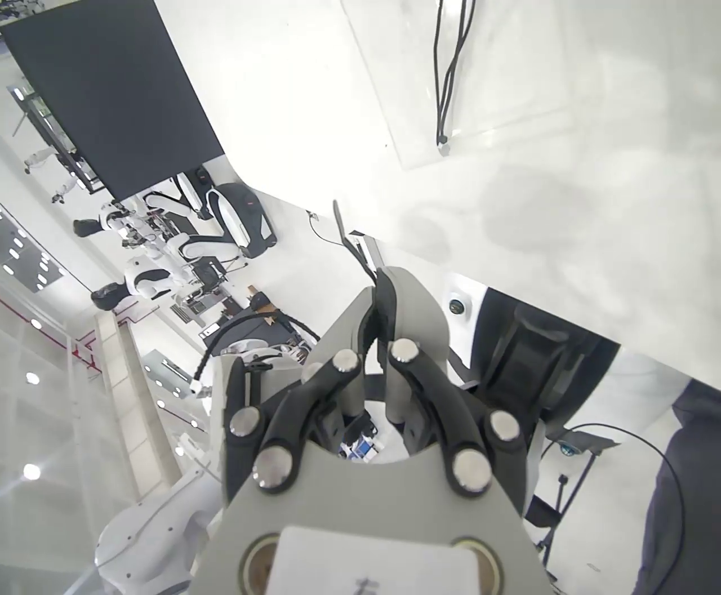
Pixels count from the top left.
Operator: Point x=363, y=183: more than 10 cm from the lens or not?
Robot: yes
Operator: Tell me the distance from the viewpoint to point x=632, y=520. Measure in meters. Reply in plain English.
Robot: In this image, the depth of point x=632, y=520 is roughly 1.340 m.
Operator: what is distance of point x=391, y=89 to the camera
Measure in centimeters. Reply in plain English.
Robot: Seen from the camera, point x=391, y=89 lies at a depth of 17.7 cm.
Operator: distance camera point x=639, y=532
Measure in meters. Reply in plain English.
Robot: From the viewpoint of this photo, point x=639, y=532 is 1.337 m away.
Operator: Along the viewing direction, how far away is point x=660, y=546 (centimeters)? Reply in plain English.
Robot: Point x=660, y=546 appears at a camera distance of 38.3 cm.
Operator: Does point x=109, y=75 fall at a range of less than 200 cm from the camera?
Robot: yes
